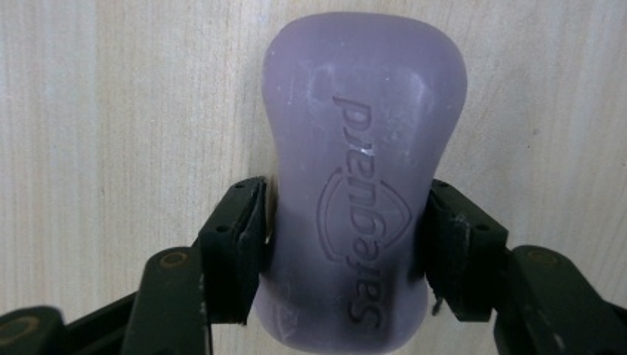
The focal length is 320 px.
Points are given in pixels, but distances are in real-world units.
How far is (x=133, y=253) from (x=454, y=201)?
0.345ft

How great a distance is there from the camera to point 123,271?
11.3 cm

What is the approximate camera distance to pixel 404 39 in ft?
0.21

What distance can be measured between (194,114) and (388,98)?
6.5 centimetres

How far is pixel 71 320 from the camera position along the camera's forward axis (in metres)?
0.12

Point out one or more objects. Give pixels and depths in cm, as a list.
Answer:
- light wooden counter (111, 110): 10.1 cm

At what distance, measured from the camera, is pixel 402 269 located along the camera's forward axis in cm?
7.5

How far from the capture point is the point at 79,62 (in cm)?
9.8

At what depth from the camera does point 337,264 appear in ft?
0.24

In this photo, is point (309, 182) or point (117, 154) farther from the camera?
point (117, 154)

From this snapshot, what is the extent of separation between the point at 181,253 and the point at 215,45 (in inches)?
2.53

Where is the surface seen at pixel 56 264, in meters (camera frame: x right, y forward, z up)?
(-0.091, 0.113, -0.031)

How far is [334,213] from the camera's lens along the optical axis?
7.1cm

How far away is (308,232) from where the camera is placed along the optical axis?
2.87 inches

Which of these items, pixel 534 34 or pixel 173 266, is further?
pixel 534 34

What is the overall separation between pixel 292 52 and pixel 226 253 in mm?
44

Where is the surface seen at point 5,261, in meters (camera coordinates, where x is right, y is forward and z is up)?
(-0.108, 0.112, -0.029)
